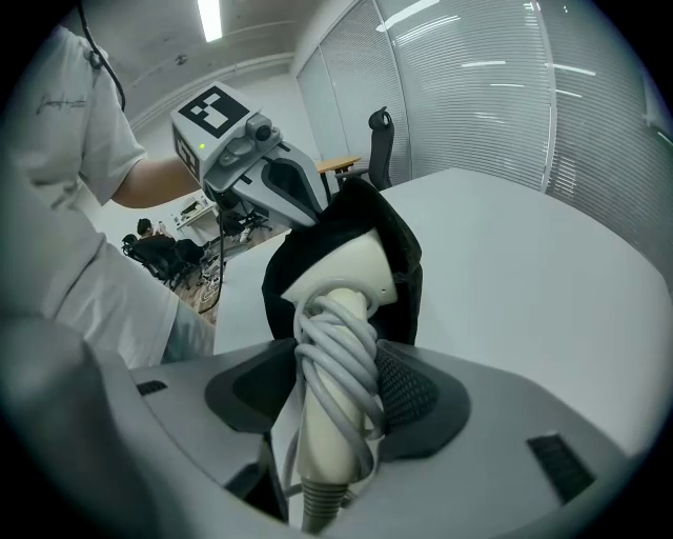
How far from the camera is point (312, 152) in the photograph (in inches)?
100.69

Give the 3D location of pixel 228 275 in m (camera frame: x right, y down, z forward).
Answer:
(-0.264, 0.024, 0.333)

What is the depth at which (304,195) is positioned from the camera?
0.576 feet

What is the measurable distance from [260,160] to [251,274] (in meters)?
0.236

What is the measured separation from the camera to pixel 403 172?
52.47 inches

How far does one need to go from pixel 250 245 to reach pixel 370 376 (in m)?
2.405

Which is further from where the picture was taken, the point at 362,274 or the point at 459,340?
the point at 459,340

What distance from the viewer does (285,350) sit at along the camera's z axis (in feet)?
0.268

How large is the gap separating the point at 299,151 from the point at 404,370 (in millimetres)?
225

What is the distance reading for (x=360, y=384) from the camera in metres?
0.069

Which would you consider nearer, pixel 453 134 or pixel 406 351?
pixel 406 351

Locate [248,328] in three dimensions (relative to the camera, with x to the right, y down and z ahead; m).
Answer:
(-0.138, 0.096, 0.212)

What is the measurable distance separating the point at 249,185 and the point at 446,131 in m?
1.351

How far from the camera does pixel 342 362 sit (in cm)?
7.5

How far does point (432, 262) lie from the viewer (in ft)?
0.736

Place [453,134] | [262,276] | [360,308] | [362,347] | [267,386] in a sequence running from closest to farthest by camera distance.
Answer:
1. [267,386]
2. [362,347]
3. [360,308]
4. [262,276]
5. [453,134]

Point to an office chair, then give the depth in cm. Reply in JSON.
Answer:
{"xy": [379, 132], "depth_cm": 103.8}

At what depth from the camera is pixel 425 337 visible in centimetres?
15.2
